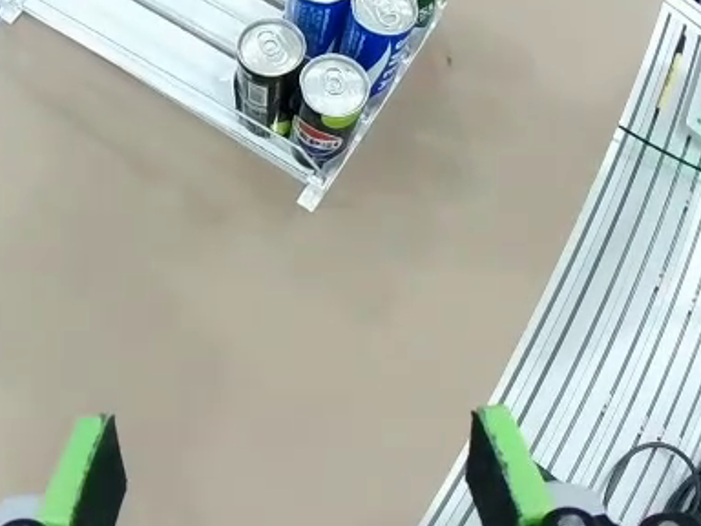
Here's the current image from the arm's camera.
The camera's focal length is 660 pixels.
(1) If you measured from the camera, would the spot at x=64, y=163 or the spot at x=347, y=72 be closer? Format: JSON
Solution: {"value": "spot at x=347, y=72"}
(2) What's the depth to the spot at x=165, y=178? In cm, please. Format: JSON
Solution: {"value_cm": 55.9}
(3) what depth is the spot at x=130, y=430 at
In cm, please. Format: JSON
Solution: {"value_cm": 51.1}
(4) What depth does the camera see the spot at x=291, y=455 at? In cm, please. Format: JSON
Solution: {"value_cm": 52.7}
(5) the depth at the spot at x=42, y=402? In cm, please. Format: JSON
Solution: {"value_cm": 50.2}
(6) What's the length of the vector from the spot at x=347, y=72 to the spot at x=356, y=84? In cm, please. Format: JSON
Solution: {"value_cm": 1.2}
(7) What's the distance from my viewpoint to the spot at x=356, y=84? In cm, please. Format: JSON
Solution: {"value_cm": 46.9}
